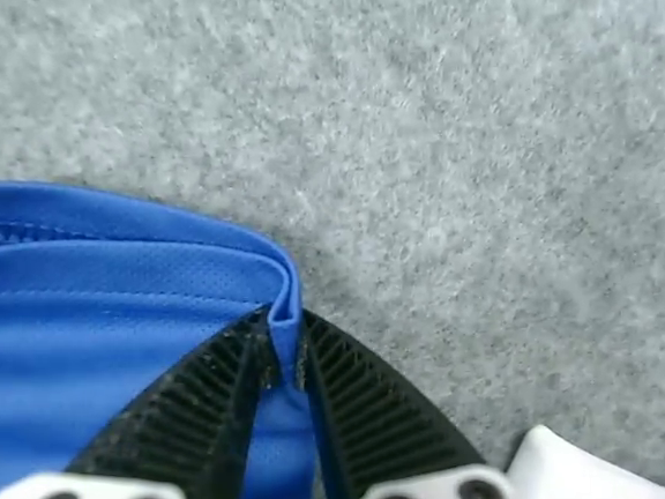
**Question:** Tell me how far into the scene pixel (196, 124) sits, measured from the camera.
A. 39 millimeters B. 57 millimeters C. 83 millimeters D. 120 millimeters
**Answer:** D

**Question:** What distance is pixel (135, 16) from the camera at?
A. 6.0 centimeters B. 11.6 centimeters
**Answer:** B

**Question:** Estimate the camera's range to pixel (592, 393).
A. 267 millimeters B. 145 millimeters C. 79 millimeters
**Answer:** B

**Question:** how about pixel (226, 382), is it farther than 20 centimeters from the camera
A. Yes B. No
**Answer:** B

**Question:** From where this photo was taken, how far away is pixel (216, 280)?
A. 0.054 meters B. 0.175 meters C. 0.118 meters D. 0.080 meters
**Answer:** C

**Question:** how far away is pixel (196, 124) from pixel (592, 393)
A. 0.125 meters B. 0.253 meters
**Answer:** A

